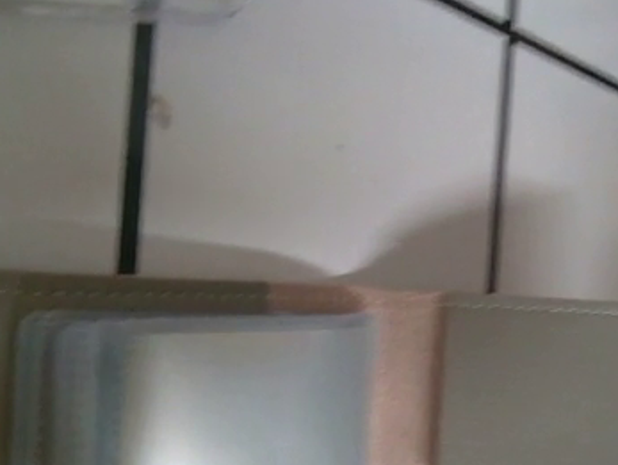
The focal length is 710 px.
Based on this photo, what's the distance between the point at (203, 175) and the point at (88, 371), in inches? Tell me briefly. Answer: Going straight from the point at (203, 175) to the point at (88, 371) covers 1.7 in.
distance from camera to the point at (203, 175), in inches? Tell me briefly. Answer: The distance between the lens and the point at (203, 175) is 5.4 in.
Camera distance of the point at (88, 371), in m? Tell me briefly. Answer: From where the picture was taken, the point at (88, 371) is about 0.112 m away.
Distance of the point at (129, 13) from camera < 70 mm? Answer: No
